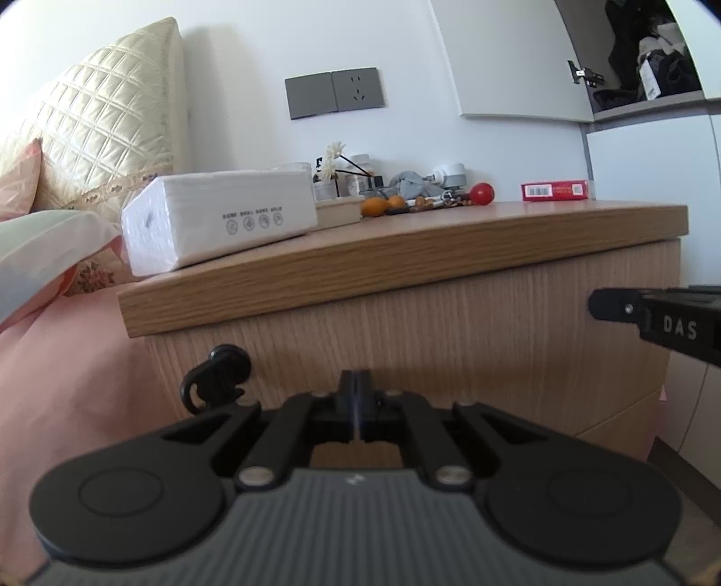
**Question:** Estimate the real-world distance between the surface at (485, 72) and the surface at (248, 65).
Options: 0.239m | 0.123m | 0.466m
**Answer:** 0.466m

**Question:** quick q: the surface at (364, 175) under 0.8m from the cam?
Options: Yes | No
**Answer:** Yes

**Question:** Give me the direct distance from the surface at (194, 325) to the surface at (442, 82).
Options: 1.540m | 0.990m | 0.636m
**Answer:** 0.636m

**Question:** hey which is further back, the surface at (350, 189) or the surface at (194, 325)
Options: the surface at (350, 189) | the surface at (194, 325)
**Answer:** the surface at (350, 189)

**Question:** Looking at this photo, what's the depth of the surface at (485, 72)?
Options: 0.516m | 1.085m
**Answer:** 0.516m

